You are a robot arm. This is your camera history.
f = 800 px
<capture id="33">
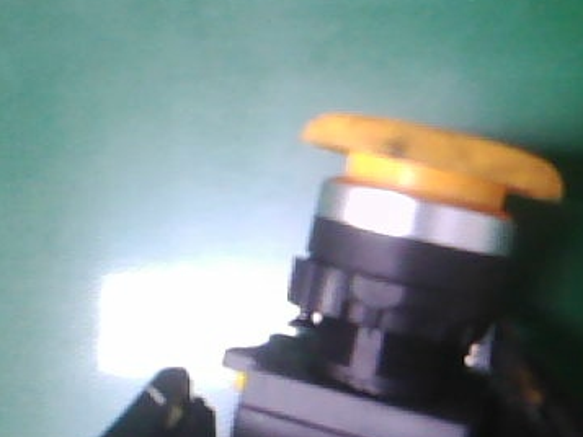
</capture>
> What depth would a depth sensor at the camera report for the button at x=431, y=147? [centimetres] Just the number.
10.0
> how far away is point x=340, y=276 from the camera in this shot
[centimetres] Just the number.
10.1
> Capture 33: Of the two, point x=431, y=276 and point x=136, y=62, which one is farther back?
point x=136, y=62
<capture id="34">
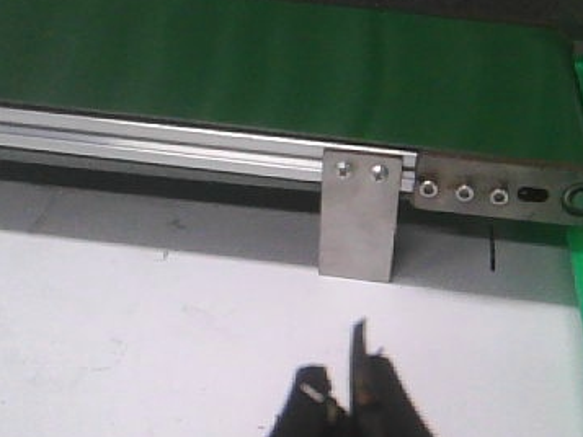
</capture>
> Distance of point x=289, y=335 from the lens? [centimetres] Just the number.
33.7
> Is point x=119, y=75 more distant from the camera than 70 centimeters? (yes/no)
No
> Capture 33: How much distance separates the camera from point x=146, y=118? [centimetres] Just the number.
14.7
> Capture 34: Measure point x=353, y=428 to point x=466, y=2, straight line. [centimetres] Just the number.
43.0
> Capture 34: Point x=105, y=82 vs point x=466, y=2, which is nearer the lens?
point x=105, y=82
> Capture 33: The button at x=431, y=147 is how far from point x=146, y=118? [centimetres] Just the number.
6.5
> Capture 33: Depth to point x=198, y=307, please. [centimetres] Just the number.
14.3
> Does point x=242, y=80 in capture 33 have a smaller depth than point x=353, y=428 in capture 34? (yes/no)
No
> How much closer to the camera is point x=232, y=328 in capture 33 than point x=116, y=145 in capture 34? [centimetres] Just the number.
21.0
